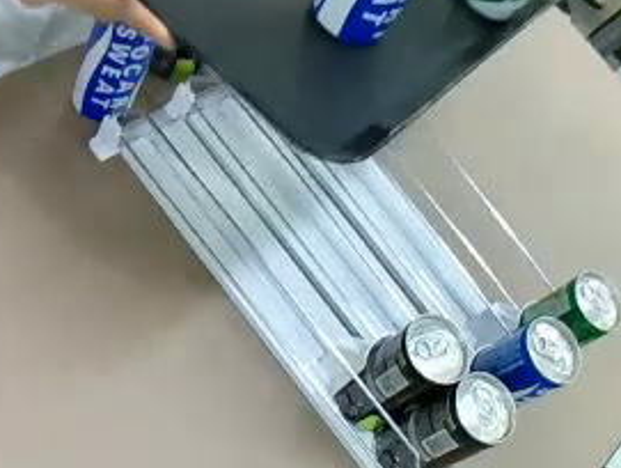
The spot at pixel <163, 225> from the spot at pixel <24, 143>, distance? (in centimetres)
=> 13.2 cm.
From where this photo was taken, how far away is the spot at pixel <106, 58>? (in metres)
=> 0.613 m.
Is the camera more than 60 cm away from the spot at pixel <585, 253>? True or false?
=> True.
